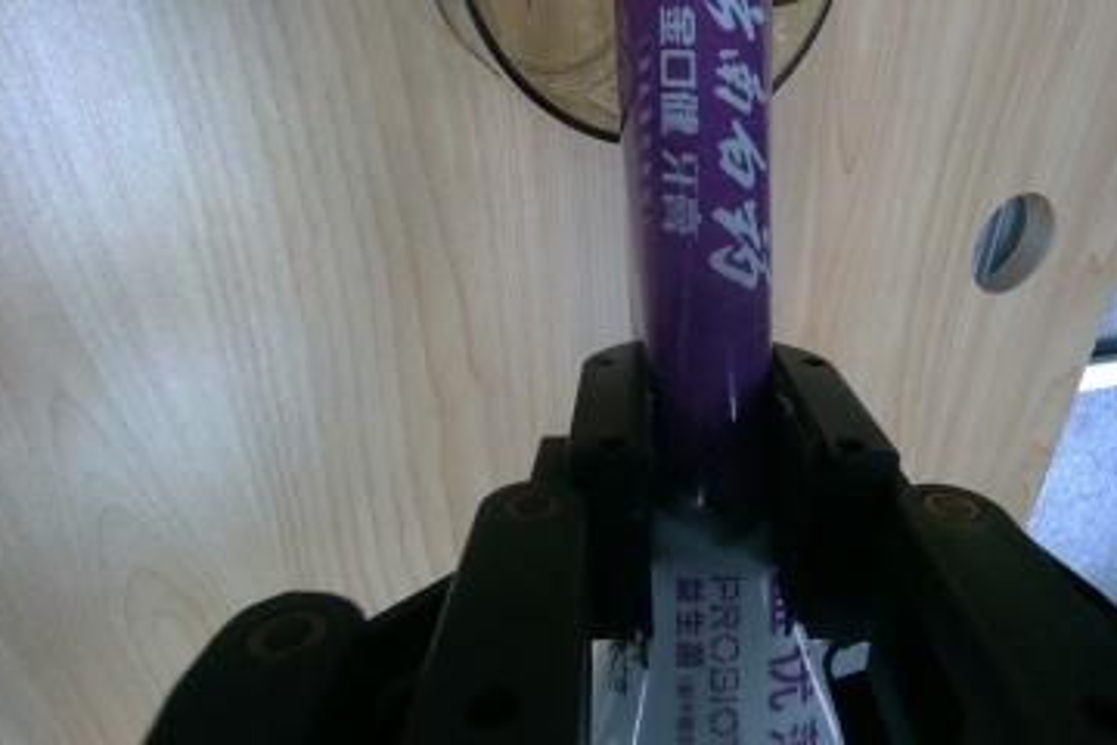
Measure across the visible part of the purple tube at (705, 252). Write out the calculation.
Actual size ≈ 1.7 cm
Opposite edges: (636, 256), (766, 250)
Apparent size = √((766 - 636)² + (256 - 250)²) = 130 px
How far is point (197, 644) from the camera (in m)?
0.269
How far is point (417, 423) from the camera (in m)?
0.260
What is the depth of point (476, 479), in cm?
28.0
